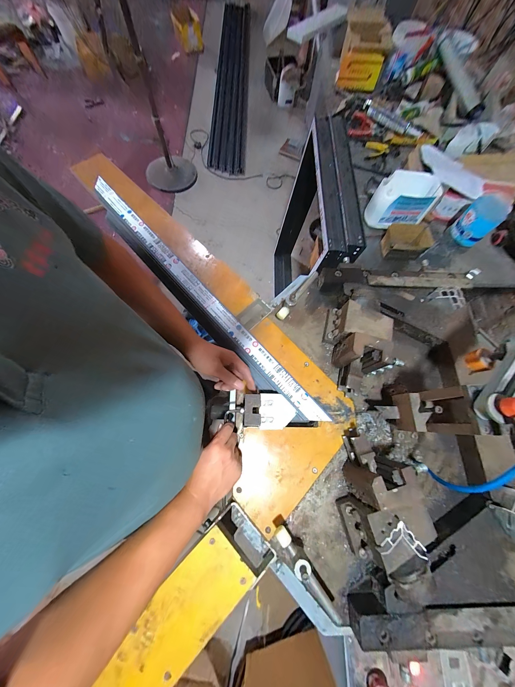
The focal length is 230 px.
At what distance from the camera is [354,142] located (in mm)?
1092

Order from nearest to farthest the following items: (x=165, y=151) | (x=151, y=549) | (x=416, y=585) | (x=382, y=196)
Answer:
1. (x=151, y=549)
2. (x=416, y=585)
3. (x=382, y=196)
4. (x=165, y=151)

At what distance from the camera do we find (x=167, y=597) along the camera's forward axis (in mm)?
406

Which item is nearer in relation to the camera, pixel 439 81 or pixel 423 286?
pixel 423 286

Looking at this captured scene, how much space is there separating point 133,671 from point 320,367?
629 millimetres

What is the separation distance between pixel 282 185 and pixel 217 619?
102.69 inches

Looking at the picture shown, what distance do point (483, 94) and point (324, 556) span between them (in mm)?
2141

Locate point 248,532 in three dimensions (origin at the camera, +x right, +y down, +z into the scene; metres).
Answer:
(-0.019, 0.402, 0.479)

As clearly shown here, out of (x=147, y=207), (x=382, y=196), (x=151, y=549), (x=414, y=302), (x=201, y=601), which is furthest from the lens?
(x=382, y=196)

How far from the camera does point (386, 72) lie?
4.162 feet

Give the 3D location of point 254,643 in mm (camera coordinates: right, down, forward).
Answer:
(-15, 1341, 1009)

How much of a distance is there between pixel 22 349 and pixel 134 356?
98 millimetres

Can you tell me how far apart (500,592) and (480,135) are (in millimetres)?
1490

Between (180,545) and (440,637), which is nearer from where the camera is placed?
(180,545)

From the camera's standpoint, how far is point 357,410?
0.532m

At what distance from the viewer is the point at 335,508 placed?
1.531ft

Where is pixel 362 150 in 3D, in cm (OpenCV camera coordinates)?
(50.0, -92.4, 107.7)

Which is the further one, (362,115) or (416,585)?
(362,115)

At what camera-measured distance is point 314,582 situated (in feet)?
1.268

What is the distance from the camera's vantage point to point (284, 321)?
1.955ft

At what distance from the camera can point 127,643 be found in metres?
0.384

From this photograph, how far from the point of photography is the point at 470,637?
0.368m

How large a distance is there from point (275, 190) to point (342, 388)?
2.230 metres
